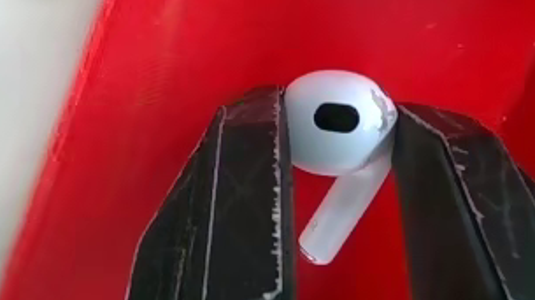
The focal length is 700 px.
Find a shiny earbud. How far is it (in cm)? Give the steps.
Pixel: (341, 116)
Edge pixels: (302, 169), (390, 160)
Apparent size = √((390 − 302)² + (169 − 160)²) = 88 px
Physical size ≈ 1.3 cm
Depth = focal length × physical size / apparent size = 700 × 1.3 / 88 = 10.3 cm
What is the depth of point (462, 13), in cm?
11.3
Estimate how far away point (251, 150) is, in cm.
7.9
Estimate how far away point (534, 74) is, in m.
0.117
